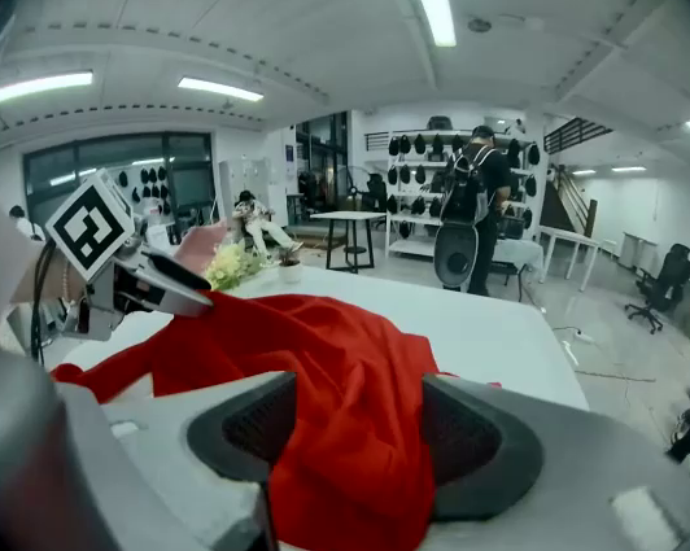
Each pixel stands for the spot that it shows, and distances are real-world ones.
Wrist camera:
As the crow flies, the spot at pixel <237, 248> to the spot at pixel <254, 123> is 16.2 feet.
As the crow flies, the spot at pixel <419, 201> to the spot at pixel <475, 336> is 8.5 feet.
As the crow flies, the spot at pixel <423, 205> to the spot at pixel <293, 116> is 11.0 feet.
